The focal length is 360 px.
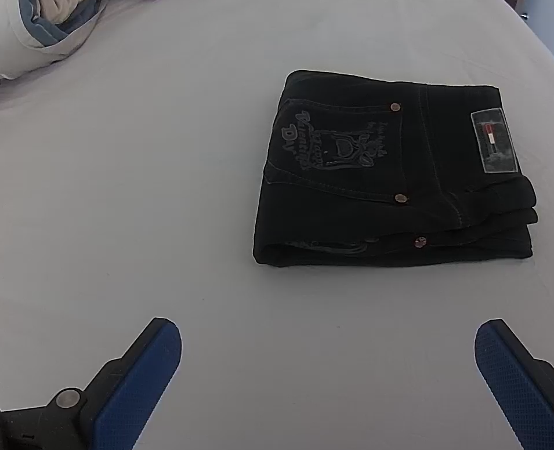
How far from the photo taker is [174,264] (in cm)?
30.2

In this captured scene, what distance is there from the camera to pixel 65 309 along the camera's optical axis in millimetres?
281

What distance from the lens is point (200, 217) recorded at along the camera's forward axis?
1.076 feet

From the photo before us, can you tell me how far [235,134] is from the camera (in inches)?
15.51

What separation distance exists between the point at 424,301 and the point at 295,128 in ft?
0.685

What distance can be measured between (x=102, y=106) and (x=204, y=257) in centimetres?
33.4

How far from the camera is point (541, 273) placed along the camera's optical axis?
0.249 meters

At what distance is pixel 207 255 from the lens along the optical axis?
30.4 centimetres

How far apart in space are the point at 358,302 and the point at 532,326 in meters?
0.146

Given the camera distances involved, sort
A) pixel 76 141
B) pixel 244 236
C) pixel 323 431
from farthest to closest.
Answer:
1. pixel 76 141
2. pixel 244 236
3. pixel 323 431

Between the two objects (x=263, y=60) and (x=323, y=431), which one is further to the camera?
(x=263, y=60)

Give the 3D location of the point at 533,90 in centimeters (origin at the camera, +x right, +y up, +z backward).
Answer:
(37.8, 20.8, -41.5)

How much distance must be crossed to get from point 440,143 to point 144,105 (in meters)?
0.382

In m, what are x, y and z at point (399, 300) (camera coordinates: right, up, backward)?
(0.093, -0.058, -0.260)

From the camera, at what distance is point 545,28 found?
5.068 ft

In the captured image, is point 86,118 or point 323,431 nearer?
point 323,431

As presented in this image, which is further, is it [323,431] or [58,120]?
[58,120]

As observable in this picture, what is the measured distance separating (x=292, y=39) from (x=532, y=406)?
58.9 cm

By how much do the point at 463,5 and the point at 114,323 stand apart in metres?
0.882

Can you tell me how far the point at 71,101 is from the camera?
511mm

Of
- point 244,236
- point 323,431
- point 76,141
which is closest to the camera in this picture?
point 323,431

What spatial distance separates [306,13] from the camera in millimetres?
603

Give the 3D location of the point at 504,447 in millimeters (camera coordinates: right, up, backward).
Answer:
(151, -159, -178)
